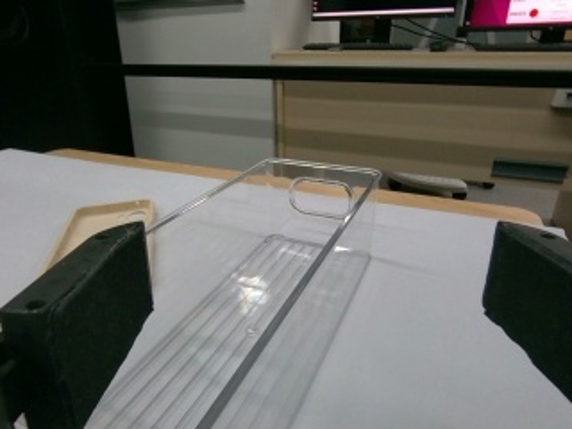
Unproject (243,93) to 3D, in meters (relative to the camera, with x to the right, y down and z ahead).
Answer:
(-0.171, -0.490, 1.574)

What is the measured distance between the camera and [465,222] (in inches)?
15.07

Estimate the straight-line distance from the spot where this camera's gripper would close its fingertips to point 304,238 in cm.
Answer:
21.1

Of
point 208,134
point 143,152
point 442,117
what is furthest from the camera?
point 143,152

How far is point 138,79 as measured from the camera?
175.3cm

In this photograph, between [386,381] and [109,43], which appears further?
[109,43]

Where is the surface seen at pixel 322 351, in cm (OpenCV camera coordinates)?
(2.1, 7.8, 22.0)

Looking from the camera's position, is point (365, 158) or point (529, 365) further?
point (365, 158)

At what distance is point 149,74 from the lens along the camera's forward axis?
1.35 meters

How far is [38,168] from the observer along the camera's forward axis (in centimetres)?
56.0

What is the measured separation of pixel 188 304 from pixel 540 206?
2.08 meters

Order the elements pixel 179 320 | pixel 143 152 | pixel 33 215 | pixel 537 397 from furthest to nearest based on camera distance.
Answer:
pixel 143 152 > pixel 33 215 > pixel 179 320 > pixel 537 397

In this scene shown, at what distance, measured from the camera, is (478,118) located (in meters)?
1.29

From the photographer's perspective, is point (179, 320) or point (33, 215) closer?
point (179, 320)

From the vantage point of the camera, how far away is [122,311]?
3.29 inches

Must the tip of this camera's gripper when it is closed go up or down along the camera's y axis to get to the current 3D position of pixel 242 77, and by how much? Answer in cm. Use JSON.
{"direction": "up", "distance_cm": 43.9}

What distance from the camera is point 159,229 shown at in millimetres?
220

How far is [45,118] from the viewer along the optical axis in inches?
58.94

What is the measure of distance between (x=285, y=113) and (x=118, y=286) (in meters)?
1.55

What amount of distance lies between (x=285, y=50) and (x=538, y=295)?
1516 mm

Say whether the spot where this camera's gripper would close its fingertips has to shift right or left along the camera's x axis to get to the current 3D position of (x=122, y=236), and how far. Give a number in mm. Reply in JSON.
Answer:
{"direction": "left", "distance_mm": 46}

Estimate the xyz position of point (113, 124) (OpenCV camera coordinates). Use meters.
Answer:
(-0.696, -0.364, 1.552)

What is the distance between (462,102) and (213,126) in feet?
3.23

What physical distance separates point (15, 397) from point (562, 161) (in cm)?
151.2

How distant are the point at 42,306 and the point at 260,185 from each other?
0.854 feet

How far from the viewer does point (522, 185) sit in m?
1.32

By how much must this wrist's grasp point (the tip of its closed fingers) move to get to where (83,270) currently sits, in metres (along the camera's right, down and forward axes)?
(-0.046, 0.002, -0.040)
